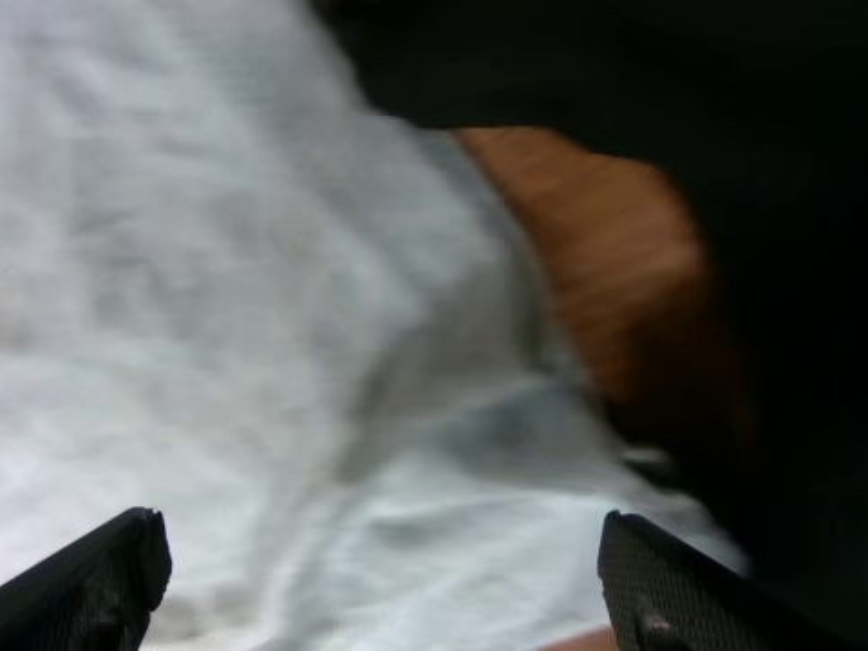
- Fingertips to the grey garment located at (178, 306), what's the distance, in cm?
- Measured at the fingertips, my distance to the grey garment located at (178, 306) is 6.1 cm.
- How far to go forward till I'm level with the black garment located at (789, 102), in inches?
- The remaining forward travel before the fingers are even with the black garment located at (789, 102) is 0.5 in.
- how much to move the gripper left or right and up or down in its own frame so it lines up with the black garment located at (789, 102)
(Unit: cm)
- The sideways and vertical offset from the gripper's axis to the black garment located at (789, 102) is 5.5 cm right and 6.6 cm up.
